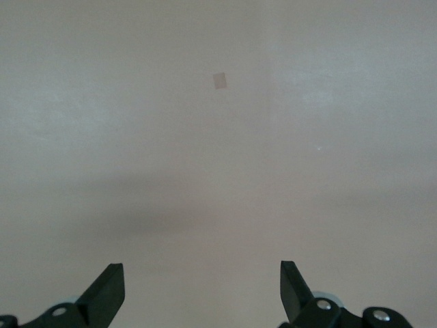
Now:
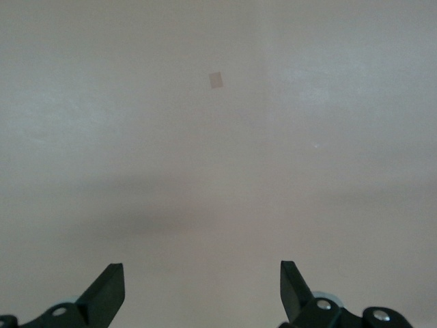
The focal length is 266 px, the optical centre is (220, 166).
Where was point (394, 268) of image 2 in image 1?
[394, 271]
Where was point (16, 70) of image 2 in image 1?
[19, 66]
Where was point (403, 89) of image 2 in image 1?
[406, 93]
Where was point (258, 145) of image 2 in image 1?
[261, 146]
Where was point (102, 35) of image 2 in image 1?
[107, 34]
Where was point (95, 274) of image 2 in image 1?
[95, 273]
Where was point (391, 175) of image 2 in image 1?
[393, 179]
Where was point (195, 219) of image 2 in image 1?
[197, 219]
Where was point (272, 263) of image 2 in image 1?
[272, 263]
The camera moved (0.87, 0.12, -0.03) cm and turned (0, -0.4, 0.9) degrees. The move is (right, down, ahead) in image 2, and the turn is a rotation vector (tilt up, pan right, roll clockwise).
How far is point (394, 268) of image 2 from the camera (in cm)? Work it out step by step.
Same point in image 1: (394, 271)
Lens distortion: small
With the camera's turn undone = (394, 271) rotated by (0, 0.4, -0.9) degrees = (398, 269)
Disparity in x = 398 - 394 = 4 px, too small to triangulate
Depth by eye ≈ 58.6 cm
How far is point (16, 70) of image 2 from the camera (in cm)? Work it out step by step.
Same point in image 1: (19, 66)
Lens distortion: small
With the camera's turn undone = (19, 66) rotated by (0, 0.4, -0.9) degrees = (20, 70)
Disparity in x = 20 - 16 = 4 px, too small to triangulate
Depth by eye ≈ 52.8 cm
